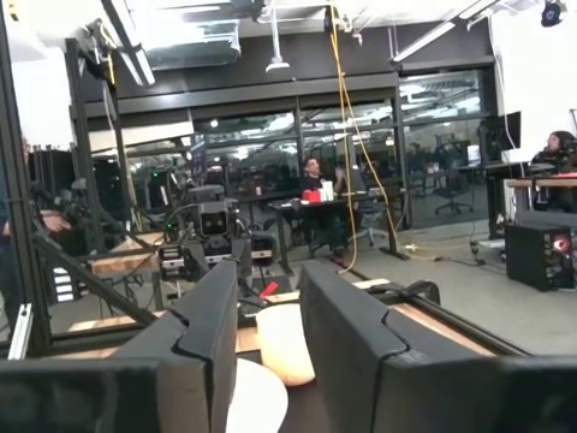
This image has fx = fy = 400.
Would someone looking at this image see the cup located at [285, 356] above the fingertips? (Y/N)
N.
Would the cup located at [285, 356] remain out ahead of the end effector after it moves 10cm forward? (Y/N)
Y
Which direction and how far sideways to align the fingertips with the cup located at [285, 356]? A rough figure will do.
5cm to the right to line up with the cup located at [285, 356].
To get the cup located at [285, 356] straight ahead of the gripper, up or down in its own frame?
In gripper coordinates, the vertical direction toward the cup located at [285, 356] is down.
